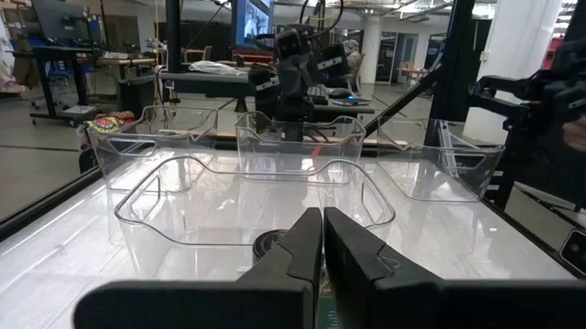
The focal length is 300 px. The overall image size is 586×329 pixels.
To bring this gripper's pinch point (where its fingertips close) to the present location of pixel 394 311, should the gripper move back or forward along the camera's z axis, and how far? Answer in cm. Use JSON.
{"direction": "back", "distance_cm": 6.3}

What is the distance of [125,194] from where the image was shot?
0.503 metres

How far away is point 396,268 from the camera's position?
2.44 inches

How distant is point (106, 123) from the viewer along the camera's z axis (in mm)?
2614

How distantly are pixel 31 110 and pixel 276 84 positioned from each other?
546.3 centimetres

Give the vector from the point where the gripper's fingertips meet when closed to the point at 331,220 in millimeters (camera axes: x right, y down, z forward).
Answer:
(1, -3, -19)

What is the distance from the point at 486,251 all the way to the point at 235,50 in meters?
0.982

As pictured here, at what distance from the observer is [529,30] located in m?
3.346

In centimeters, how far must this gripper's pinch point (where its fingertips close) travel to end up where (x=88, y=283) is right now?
32.8

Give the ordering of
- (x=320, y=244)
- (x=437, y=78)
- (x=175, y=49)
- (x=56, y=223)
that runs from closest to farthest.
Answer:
(x=320, y=244), (x=56, y=223), (x=437, y=78), (x=175, y=49)

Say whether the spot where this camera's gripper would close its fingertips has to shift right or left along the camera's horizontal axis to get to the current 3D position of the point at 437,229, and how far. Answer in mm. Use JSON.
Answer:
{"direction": "right", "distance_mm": 204}

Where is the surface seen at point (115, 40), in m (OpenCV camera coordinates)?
(-2.692, -1.904, 4.398)

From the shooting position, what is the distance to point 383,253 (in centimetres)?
6.9

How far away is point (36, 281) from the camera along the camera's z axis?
31.6 cm

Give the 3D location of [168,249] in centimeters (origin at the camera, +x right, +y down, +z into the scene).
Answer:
(-16.1, 10.4, 37.5)

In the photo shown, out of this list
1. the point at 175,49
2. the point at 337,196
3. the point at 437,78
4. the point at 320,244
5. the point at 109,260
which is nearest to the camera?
the point at 320,244

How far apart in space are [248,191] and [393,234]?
25.7 centimetres

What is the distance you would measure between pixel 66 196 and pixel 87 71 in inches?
184.25

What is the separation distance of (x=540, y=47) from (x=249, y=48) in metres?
3.842

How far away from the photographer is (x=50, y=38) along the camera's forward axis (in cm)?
361.2

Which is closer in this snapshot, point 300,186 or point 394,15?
point 300,186

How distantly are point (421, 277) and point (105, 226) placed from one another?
46.6 cm

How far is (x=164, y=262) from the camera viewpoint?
1.151 feet

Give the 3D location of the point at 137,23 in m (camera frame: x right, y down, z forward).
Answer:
(-2.352, -2.153, 4.378)

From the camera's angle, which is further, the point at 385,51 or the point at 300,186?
the point at 385,51

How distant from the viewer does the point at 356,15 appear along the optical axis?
4.308 m

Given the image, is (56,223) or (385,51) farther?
(385,51)
